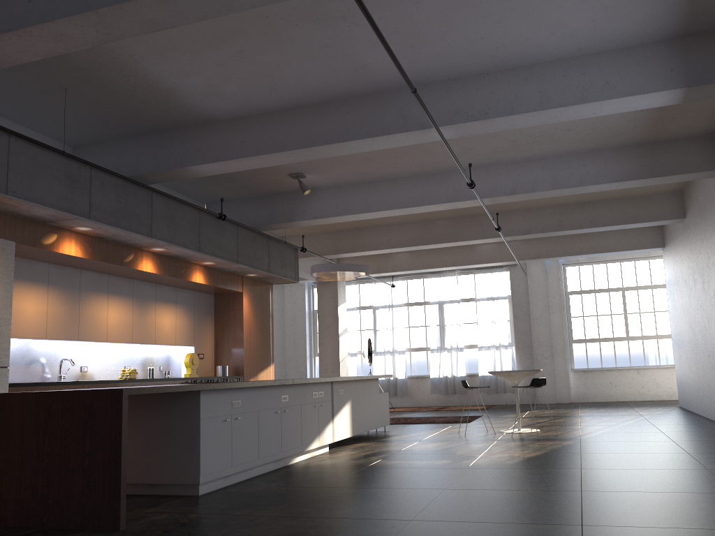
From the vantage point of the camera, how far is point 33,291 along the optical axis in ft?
23.1

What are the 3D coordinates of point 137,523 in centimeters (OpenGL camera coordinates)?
(-176, -173, -443)

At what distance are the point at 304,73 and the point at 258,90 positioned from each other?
62cm

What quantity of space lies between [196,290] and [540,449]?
584 cm

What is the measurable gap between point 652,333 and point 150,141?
13.6 meters

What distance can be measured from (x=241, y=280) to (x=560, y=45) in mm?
6532

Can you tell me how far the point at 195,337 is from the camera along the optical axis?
32.6 feet

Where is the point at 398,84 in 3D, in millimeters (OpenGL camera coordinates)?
(150, 2060, -6471)

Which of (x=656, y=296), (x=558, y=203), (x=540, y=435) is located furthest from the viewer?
(x=656, y=296)

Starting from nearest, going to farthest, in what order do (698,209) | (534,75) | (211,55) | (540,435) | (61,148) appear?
(211,55) < (534,75) < (61,148) < (540,435) < (698,209)

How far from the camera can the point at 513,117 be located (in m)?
6.20

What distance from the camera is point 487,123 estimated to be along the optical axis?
20.7 ft

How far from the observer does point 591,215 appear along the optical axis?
37.5 ft

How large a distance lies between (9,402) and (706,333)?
9.66 m

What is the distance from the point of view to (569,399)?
53.8 feet

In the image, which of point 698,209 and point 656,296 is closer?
point 698,209

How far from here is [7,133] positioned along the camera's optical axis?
18.6ft

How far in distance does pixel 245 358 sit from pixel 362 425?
2.38 m

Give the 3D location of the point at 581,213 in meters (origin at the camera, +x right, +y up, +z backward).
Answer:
(3.67, 1.27, -11.47)

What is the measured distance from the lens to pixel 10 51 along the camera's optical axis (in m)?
4.59

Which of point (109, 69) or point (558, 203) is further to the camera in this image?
point (558, 203)

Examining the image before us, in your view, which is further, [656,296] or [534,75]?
[656,296]

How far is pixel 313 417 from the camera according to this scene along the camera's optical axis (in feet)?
25.2
